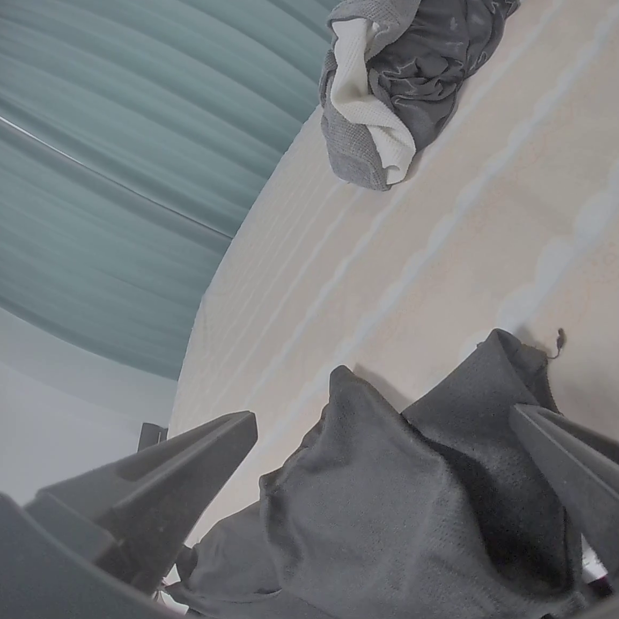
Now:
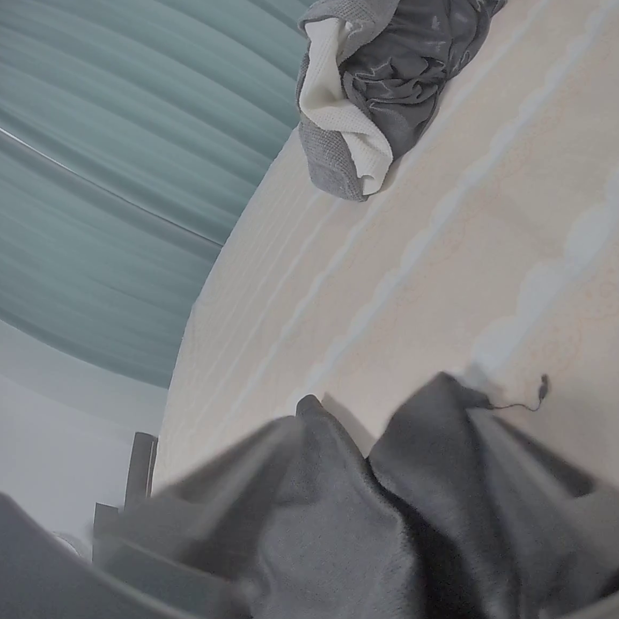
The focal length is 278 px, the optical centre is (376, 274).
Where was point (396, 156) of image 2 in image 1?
[419, 148]
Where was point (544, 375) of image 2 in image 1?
[560, 329]
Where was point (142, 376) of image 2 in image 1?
[150, 367]
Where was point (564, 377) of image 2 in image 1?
[576, 330]
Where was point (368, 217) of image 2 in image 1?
[393, 204]
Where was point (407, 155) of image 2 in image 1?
[429, 148]
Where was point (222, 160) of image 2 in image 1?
[232, 153]
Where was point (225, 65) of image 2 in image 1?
[235, 59]
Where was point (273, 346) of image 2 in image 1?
[299, 327]
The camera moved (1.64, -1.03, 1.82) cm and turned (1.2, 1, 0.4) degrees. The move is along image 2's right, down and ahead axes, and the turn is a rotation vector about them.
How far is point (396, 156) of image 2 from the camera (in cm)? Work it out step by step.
Match in image 1: (419, 148)
Lens distortion: too large to triangulate
Estimated depth ≈ 22.1 cm
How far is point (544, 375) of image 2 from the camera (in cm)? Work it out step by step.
Match in image 1: (560, 329)
Lens distortion: too large to triangulate
Estimated depth ≈ 8.3 cm
